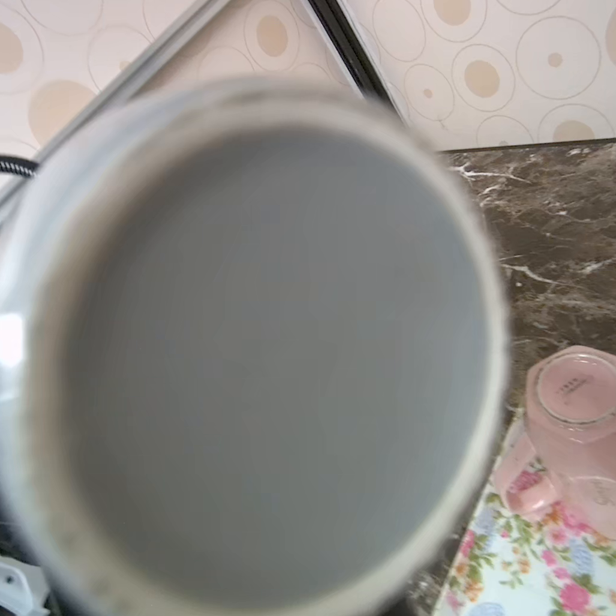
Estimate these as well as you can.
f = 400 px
Which side should I shove the floral tray near (549,589) from, left or right, so it slides out of the frame across the more distant side edge?
right
Is the floral tray near (549,589) closest to the right or left edge of the photo?
right
After mirroring the image top-to-bottom, on which side of the gripper, left or right, would the pink mug sit?
right
Which direction, right or left, do you sweep the pink mug to get it farther from the gripper, as the camera sees it?
right
